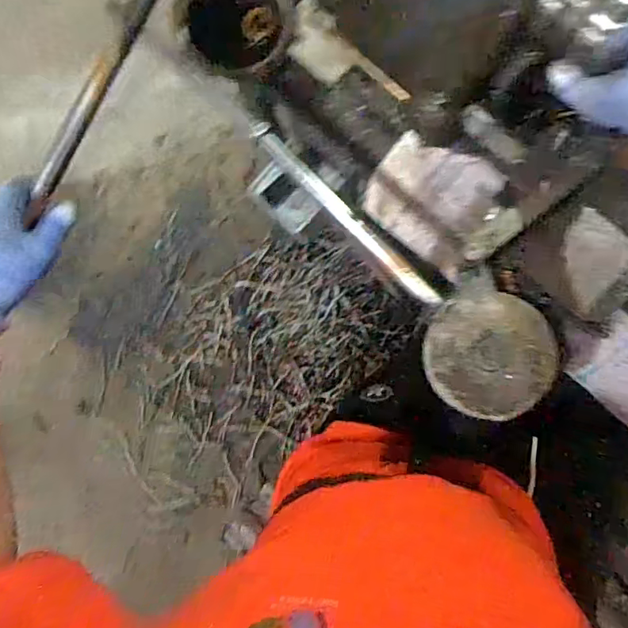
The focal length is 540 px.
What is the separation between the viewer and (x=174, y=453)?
1.32 metres

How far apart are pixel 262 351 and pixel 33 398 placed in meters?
0.62

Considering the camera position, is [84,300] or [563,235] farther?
[84,300]

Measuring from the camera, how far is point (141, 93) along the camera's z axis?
1.32m

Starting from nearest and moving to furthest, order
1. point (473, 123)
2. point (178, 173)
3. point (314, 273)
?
point (473, 123), point (314, 273), point (178, 173)

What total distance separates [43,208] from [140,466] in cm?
102.1

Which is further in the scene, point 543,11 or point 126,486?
point 126,486

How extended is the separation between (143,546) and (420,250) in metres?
1.05

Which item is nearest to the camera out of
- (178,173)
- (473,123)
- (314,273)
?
(473,123)

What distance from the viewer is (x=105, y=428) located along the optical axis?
1344mm

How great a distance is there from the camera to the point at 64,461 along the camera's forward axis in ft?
4.35

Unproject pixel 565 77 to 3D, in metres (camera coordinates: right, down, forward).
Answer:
(0.169, -0.159, 0.358)

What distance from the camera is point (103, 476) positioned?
133.7 cm

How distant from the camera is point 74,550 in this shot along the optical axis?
1.29 meters

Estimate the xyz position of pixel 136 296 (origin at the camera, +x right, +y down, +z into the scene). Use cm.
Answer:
(-44.9, -4.4, 137.2)

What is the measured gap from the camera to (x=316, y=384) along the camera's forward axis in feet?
4.09

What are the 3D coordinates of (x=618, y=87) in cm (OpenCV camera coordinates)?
(18.5, -13.8, 32.3)

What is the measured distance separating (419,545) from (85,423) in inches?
43.43

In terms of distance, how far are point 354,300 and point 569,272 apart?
2.594 ft

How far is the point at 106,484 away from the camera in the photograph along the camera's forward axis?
1332 mm

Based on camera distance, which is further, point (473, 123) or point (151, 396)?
point (151, 396)

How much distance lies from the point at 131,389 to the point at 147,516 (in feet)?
1.00

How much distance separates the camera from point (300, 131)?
0.66m
